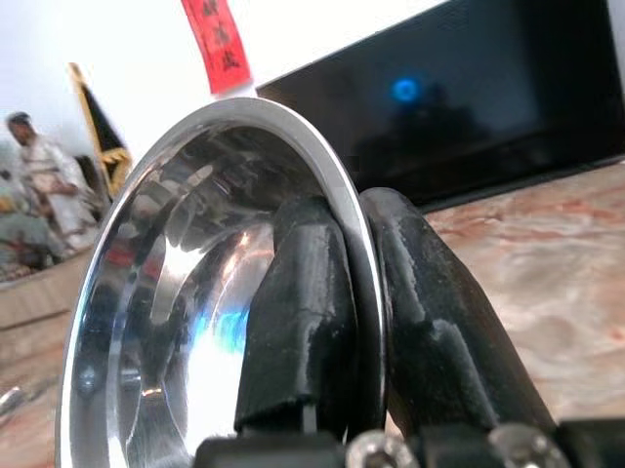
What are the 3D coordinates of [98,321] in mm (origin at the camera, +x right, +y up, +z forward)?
(-86, -37, 159)

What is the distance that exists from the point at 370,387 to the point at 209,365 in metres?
0.109

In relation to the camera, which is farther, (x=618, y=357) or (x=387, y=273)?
(x=618, y=357)

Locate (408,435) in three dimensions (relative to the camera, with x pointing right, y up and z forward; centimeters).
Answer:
(1.6, -3.3, 6.3)

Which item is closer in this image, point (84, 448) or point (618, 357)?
point (84, 448)

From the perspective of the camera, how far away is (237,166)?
0.455 ft

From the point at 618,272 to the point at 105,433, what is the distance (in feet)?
1.849

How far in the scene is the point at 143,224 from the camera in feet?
0.524

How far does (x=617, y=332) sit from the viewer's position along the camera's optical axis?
1.258ft

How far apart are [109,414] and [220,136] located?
113 mm

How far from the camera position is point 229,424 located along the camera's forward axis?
14.7 cm

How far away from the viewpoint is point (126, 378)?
15.6 centimetres

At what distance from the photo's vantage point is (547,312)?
45.2cm

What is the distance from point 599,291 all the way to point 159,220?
502mm

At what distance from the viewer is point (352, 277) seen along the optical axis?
0.226 feet

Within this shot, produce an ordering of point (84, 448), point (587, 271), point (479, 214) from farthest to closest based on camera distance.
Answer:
point (479, 214) > point (587, 271) > point (84, 448)

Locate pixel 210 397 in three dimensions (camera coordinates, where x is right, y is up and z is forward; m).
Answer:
(-0.038, -0.065, 0.152)

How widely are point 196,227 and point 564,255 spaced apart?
57.8 cm

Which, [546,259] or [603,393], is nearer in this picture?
[603,393]

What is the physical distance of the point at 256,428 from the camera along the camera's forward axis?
0.210 ft

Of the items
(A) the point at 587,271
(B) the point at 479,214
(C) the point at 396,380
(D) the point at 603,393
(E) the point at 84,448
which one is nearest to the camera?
(C) the point at 396,380

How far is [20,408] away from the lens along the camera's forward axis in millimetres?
750

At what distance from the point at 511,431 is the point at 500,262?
2.013ft
